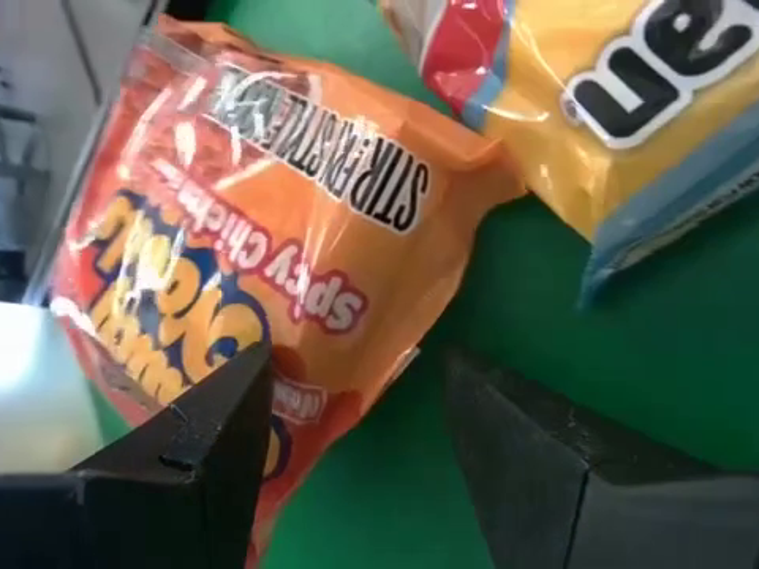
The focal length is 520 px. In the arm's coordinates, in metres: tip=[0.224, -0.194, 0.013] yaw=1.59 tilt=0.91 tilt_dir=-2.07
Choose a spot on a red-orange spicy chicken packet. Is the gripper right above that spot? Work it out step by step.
Red-orange spicy chicken packet: at (244, 237)
Going straight down, the gripper lands at: (373, 374)
Error right in the picture ≈ -0.022 m
Error up in the picture ≈ 0.029 m
Picture right, in the arm's axes = (cos(yaw), sin(yaw)) = (cos(1.59), sin(1.59)) = (-0.019, 1.000)
Picture up, in the arm's axes = (-sin(yaw), cos(yaw)) = (-1.000, -0.019)
Move = error right * picture right + error up * picture up = -0.022 * (-0.019, 1.000) + 0.029 * (-1.000, -0.019) = (-0.029, -0.023) m
New position = tip + move = (0.224, -0.194) + (-0.029, -0.023) = (0.195, -0.217) m
Length of the move = sqrt((-0.029)^2 + (-0.023)^2) = 0.037 m
Lined up (within 0.02 m)? 0.037 >= 0.02, so no
